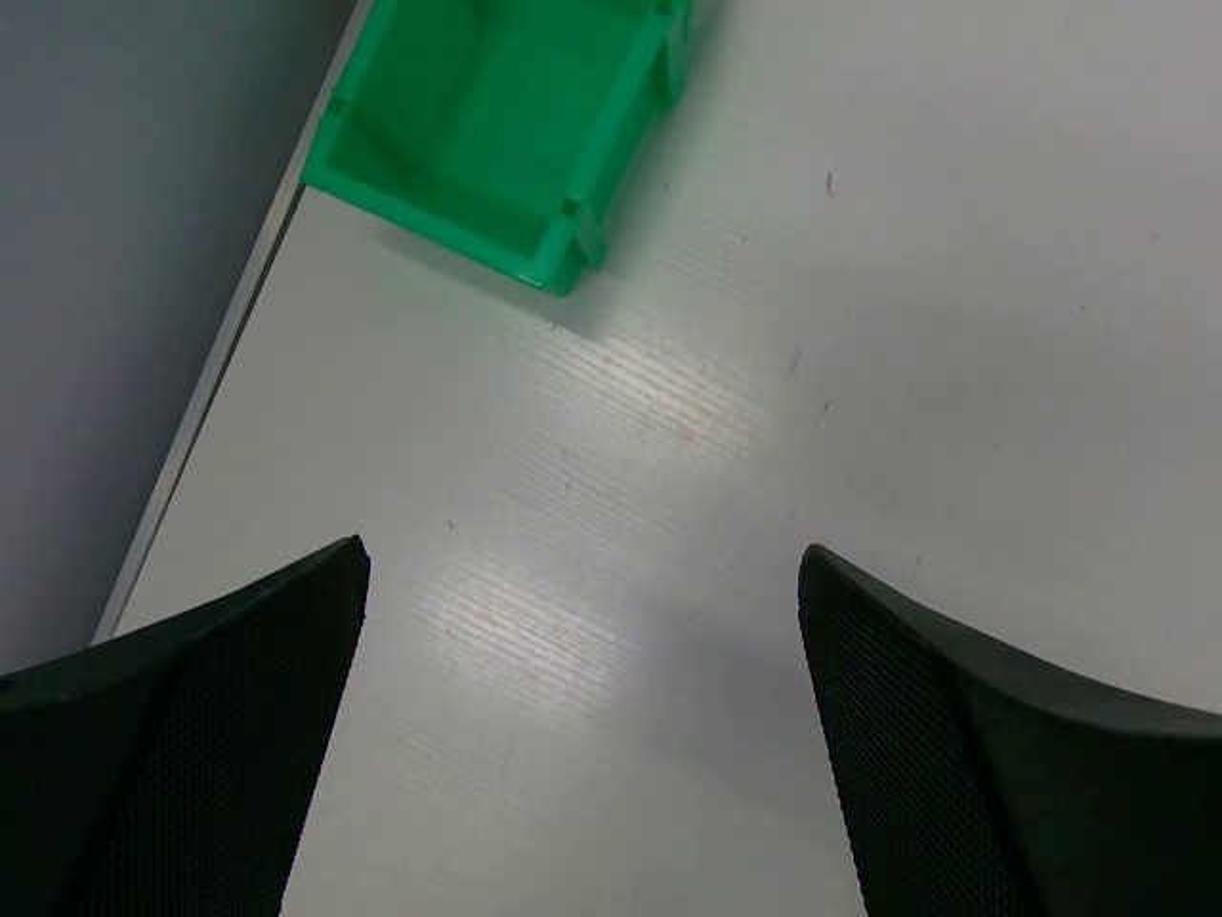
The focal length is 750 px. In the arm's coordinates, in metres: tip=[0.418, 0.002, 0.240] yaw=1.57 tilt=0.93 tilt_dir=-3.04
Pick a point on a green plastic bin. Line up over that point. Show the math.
Green plastic bin: at (497, 134)
Spot straight below the gripper: (657, 517)
Gap right in the image ≈ -0.084 m
Gap up in the image ≈ 0.196 m
Image right, in the arm's axes = (cos(yaw), sin(yaw)) = (cos(1.57), sin(1.57)) = (0.001, 1.000)
Image up, in the arm's axes = (-sin(yaw), cos(yaw)) = (-1.000, 0.001)
Move = gap right × image right + gap up × image up = -0.084 × (0.001, 1.000) + 0.196 × (-1.000, 0.001) = (-0.196, -0.084) m
Goal = tip + move = (0.418, 0.002) + (-0.196, -0.084) = (0.222, -0.082) m
Length of the move = √((-0.196)² + (-0.084)²) = 0.213 m
Lined up to begin with (within 0.02 m)? 0.213 ≥ 0.02, so no
